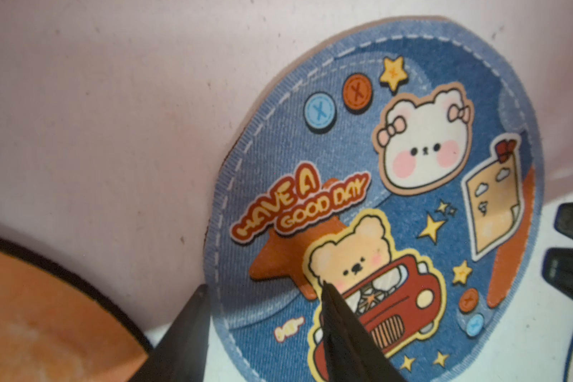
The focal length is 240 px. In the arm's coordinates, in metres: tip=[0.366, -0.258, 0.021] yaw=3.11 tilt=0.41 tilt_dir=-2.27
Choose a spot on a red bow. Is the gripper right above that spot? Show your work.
Red bow: pixel (505, 146)
Going straight down, the gripper lands at: (259, 289)
Offset right in the picture ≈ 0.127 m
Offset up in the picture ≈ 0.053 m
Picture right, in the arm's axes = (cos(yaw), sin(yaw)) = (cos(3.11), sin(3.11)) = (-1.000, 0.032)
Picture up, in the arm's axes = (-sin(yaw), cos(yaw)) = (-0.032, -1.000)
Move = offset right × picture right + offset up × picture up = 0.127 × (-1.000, 0.032) + 0.053 × (-0.032, -1.000) = (-0.129, -0.049) m
Goal = tip + move = (0.366, -0.258) + (-0.129, -0.049) = (0.237, -0.307) m
Length of the move = √((-0.129)² + (-0.049)²) = 0.138 m
Lined up (within 0.02 m)? 0.138 ≥ 0.02, so no
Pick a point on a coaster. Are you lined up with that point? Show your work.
Coaster: pixel (379, 187)
Going straight down, the gripper lands at: (259, 289)
Offset right in the picture ≈ 0.054 m
Offset up in the picture ≈ 0.038 m
Picture right, in the arm's axes = (cos(yaw), sin(yaw)) = (cos(3.11), sin(3.11)) = (-1.000, 0.032)
Picture up, in the arm's axes = (-sin(yaw), cos(yaw)) = (-0.032, -1.000)
Move = offset right × picture right + offset up × picture up = 0.054 × (-1.000, 0.032) + 0.038 × (-0.032, -1.000) = (-0.055, -0.036) m
Goal = tip + move = (0.366, -0.258) + (-0.055, -0.036) = (0.311, -0.294) m
Length of the move = √((-0.055)² + (-0.036)²) = 0.066 m
Lined up (within 0.02 m)? 0.066 ≥ 0.02, so no
